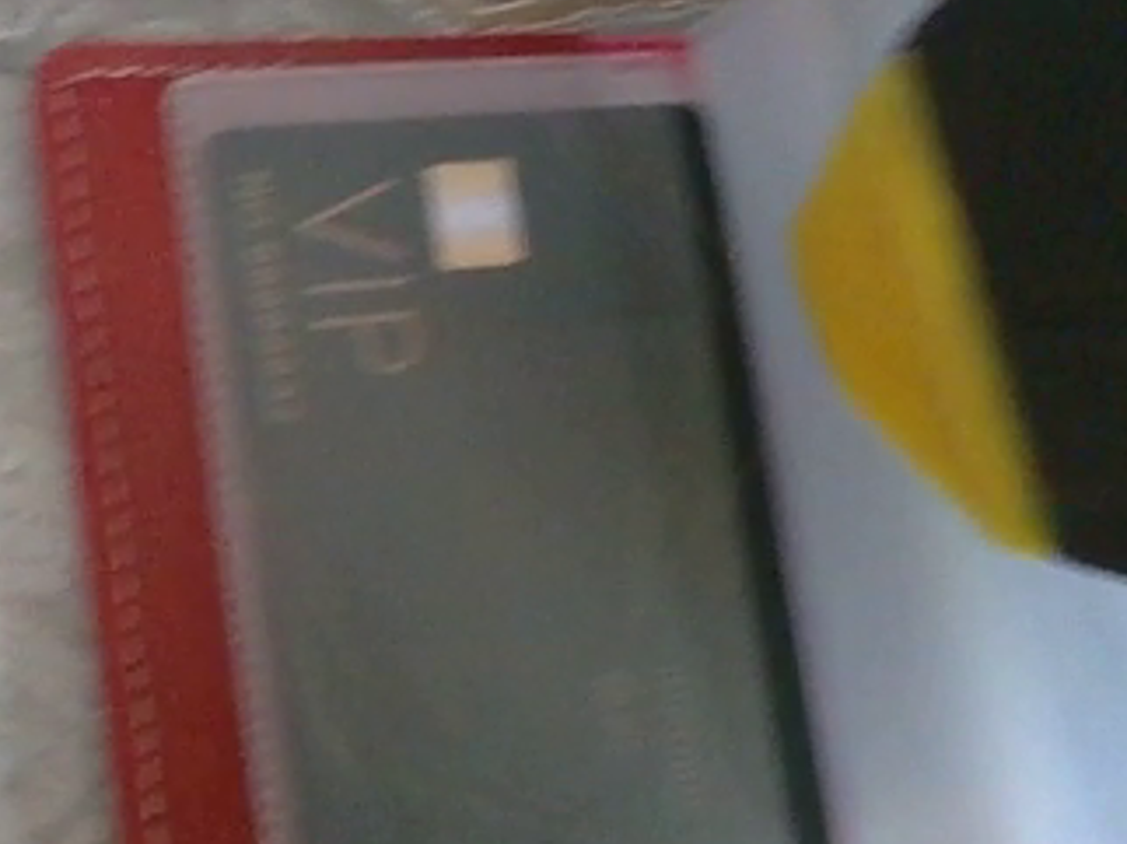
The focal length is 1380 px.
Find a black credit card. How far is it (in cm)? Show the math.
Position in the image: (537, 705)
Edge pixels: (245, 585), (765, 493)
Size in the image = √((765 − 245)² + (585 − 493)²) = 528 px
Physical size ≈ 5.7 cm
Distance from the camera = focal length × physical size / size in the image = 1380 × 5.7 / 528 = 14.9 cm
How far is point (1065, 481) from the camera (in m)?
0.088
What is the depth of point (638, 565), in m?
0.148
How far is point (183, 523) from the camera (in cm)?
13.6
